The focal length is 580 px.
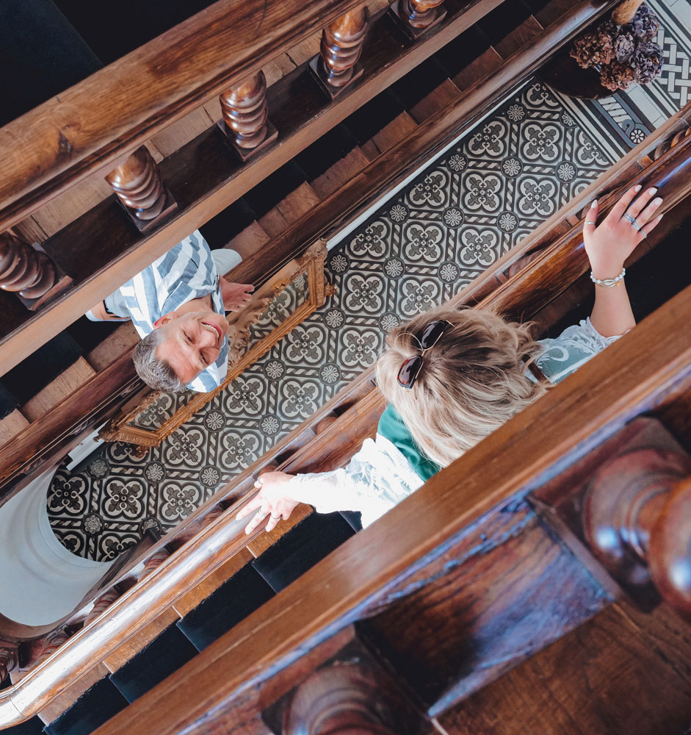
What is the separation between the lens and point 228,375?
2.52 m

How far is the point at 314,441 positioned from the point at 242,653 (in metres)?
1.10

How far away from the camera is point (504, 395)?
1071 millimetres

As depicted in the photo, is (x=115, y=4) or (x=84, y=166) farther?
(x=115, y=4)

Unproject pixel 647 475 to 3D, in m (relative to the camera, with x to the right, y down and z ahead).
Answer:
(0.22, 0.08, 0.42)

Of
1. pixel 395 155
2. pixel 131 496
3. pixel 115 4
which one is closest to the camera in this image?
pixel 115 4

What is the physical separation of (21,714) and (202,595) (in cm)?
55

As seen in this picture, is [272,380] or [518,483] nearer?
[518,483]

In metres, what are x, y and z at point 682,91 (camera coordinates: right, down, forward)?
(1.65, -1.35, 2.84)

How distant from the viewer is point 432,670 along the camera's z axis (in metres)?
0.47

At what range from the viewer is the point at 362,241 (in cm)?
272

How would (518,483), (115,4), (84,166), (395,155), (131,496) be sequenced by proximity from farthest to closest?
(131,496) > (395,155) > (115,4) > (84,166) > (518,483)

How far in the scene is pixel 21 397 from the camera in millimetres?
1932

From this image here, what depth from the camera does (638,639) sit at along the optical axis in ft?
1.61

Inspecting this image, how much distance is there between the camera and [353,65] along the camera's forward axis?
1268 millimetres

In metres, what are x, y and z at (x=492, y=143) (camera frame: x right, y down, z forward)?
(0.71, -1.07, 2.78)

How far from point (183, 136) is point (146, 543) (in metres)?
1.66

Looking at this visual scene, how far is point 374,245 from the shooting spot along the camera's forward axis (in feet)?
8.93

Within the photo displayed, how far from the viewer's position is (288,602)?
48 cm

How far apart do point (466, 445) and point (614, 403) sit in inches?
26.3

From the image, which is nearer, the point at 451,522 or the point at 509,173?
the point at 451,522

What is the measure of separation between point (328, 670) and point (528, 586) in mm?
169

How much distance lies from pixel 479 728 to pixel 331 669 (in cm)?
14
